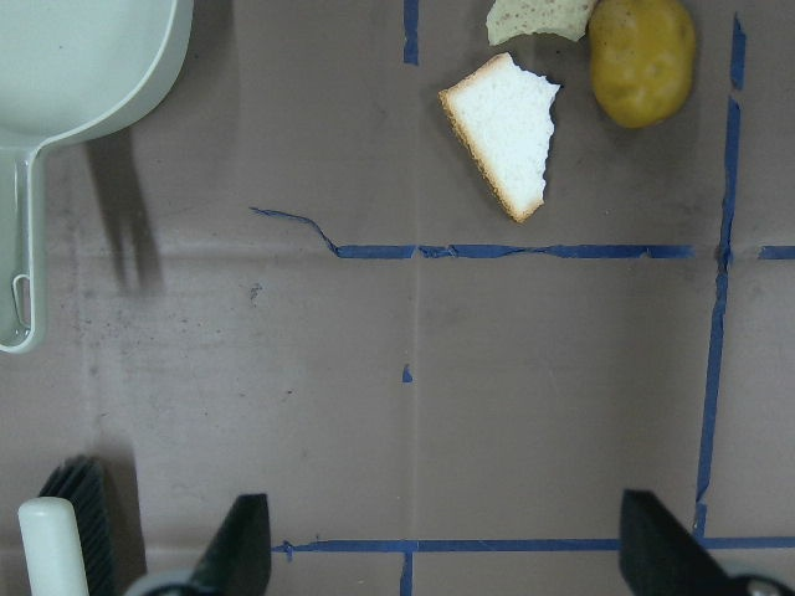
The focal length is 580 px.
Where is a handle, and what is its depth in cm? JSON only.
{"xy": [22, 298], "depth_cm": 37.3}
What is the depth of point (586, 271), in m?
0.439
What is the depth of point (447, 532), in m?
0.470
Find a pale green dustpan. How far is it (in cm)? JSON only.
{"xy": [87, 65], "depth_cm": 41.0}
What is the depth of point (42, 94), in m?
0.413
